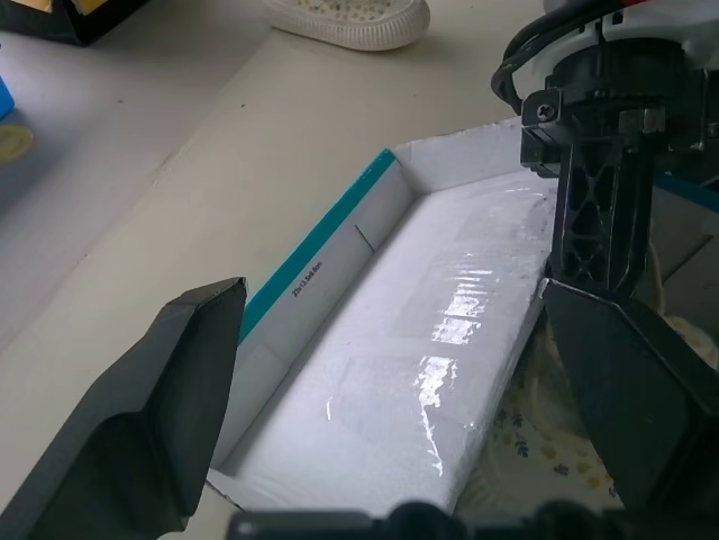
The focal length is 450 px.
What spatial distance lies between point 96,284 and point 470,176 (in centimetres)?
22.2

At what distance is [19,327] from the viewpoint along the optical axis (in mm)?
236

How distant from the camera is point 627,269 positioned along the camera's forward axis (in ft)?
0.430

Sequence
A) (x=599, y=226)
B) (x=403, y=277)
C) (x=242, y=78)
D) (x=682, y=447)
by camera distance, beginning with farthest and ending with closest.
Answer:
1. (x=242, y=78)
2. (x=403, y=277)
3. (x=599, y=226)
4. (x=682, y=447)

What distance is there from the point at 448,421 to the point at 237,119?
28.6 centimetres

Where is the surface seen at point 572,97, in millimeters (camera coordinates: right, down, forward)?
(71, -58, 145)

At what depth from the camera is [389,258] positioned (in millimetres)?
240

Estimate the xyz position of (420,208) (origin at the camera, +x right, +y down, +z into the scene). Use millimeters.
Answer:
(37, -38, 263)

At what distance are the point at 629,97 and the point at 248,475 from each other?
188 millimetres

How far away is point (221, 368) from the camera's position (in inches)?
3.39

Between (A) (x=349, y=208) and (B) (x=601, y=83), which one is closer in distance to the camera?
(B) (x=601, y=83)

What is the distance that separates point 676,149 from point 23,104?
42.7cm

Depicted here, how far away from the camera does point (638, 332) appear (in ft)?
0.237

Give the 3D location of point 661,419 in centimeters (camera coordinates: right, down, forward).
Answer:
(4.6, 2.2, 6.6)

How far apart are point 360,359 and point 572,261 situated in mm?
92

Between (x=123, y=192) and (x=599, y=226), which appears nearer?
(x=599, y=226)

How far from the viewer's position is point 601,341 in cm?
8.1

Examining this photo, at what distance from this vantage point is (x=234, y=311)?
3.72 inches

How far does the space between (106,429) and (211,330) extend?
26 millimetres

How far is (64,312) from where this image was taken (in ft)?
0.796

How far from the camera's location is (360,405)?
167 millimetres

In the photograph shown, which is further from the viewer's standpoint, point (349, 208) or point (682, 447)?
point (349, 208)

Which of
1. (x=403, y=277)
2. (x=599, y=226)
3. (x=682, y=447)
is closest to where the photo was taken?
(x=682, y=447)
